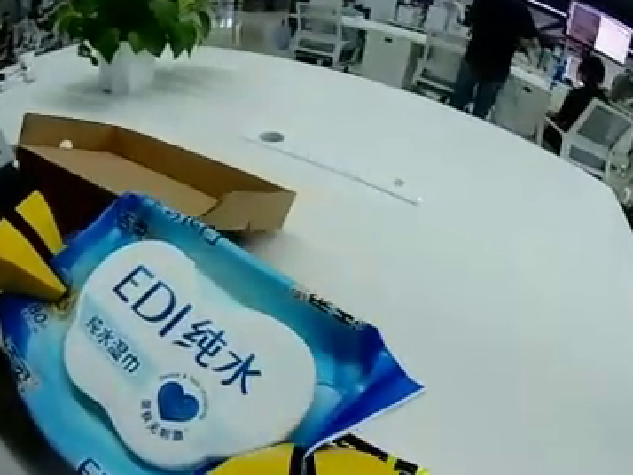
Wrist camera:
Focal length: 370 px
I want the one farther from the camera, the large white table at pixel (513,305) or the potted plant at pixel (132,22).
the potted plant

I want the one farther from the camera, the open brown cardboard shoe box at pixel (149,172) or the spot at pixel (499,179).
the spot at pixel (499,179)

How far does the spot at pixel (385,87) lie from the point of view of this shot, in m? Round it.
roughly 0.99 metres

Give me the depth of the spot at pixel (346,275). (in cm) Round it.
roughly 35 centimetres

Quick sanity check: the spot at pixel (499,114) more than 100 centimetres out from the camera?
yes

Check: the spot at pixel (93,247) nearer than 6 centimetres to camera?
no

